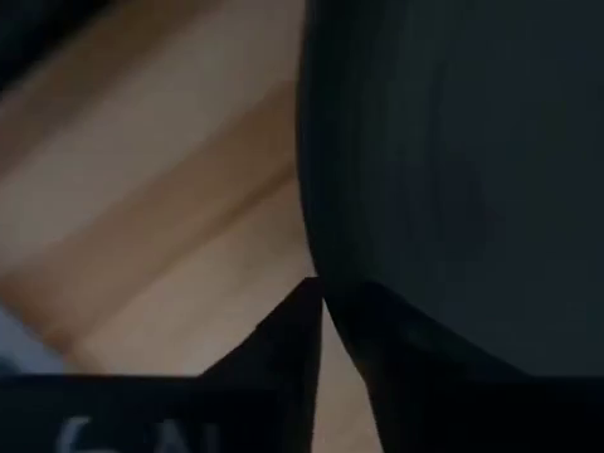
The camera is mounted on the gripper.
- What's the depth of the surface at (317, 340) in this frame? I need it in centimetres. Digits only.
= 8.0
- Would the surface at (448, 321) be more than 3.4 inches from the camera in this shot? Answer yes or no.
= yes
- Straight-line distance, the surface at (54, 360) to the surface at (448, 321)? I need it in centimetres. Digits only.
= 11.9
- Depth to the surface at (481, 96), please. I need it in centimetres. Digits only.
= 10.4
